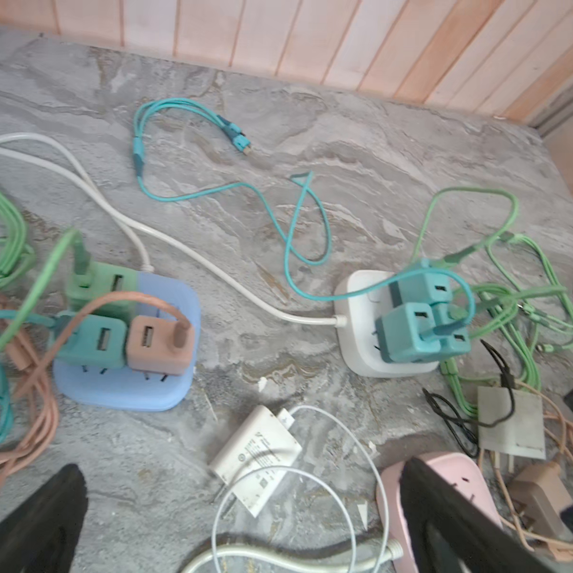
- Operator check: the teal plug at (401, 344) left or right of TCP?
- right
- What forward distance along the gripper's pointing direction separates the fingertips from the teal plug at (401, 344)?
- 16 cm
- For the white socket block at (363, 307), what's the left/right correction for the gripper?
- 12 cm to the right
- How far forward must the end effector still travel before its fingertips draw level with the white socket block at (363, 307)?
- 21 cm
